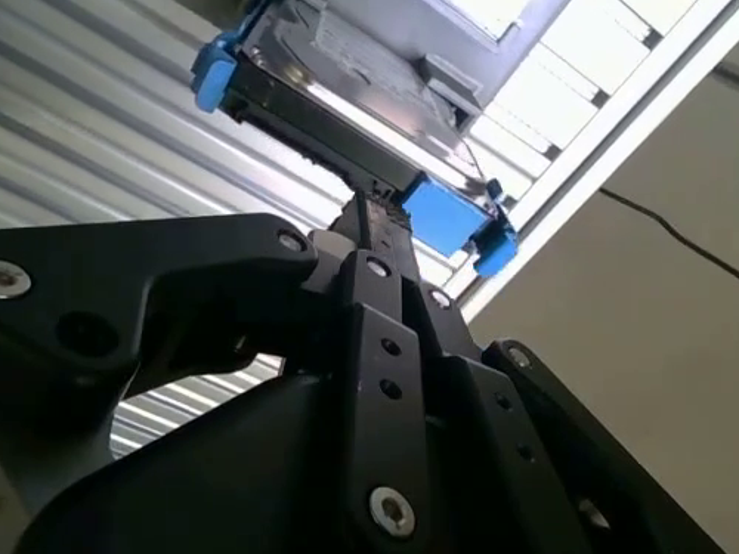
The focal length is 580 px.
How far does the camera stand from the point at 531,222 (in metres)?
0.383

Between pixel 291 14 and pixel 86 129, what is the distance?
0.563 ft

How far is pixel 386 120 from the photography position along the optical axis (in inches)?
7.45

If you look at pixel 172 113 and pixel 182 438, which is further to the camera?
pixel 172 113

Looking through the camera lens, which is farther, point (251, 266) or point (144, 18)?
point (144, 18)

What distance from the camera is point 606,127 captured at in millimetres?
345

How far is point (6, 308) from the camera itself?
0.213 ft

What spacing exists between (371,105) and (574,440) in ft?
0.423

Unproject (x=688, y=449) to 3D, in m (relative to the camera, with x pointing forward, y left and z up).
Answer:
(1.813, -0.974, -0.528)

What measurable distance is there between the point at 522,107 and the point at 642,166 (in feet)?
3.416

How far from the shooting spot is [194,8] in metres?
0.294

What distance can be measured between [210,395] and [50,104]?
0.242 meters

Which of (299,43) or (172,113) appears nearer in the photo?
(299,43)

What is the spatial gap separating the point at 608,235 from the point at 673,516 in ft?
4.468

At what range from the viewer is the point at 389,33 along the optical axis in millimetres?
300

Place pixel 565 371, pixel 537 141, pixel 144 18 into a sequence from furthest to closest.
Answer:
1. pixel 565 371
2. pixel 537 141
3. pixel 144 18

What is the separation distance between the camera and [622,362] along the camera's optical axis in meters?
1.590

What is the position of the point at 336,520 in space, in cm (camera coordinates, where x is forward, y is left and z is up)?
(6.2, 0.4, -2.6)

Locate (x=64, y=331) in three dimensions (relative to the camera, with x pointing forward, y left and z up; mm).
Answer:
(68, 36, -7)

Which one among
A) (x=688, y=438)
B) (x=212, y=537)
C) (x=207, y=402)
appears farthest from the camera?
(x=688, y=438)

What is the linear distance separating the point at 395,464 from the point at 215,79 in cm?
12.8

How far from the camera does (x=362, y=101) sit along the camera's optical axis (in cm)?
18.9

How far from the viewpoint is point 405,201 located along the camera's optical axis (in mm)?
190
